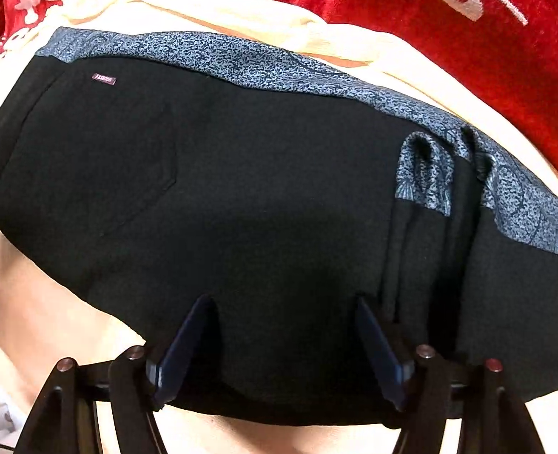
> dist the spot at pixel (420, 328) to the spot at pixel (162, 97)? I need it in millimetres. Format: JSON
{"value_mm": 210}
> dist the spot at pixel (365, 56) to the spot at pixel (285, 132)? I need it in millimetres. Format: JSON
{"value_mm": 105}
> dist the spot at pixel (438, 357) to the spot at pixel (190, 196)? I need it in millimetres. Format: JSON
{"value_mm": 138}
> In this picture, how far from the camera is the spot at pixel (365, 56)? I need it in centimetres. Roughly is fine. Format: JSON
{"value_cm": 17}
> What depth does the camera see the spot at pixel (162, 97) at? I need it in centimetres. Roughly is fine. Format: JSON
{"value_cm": 15}
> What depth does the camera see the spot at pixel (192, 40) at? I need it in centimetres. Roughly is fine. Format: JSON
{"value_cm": 15}
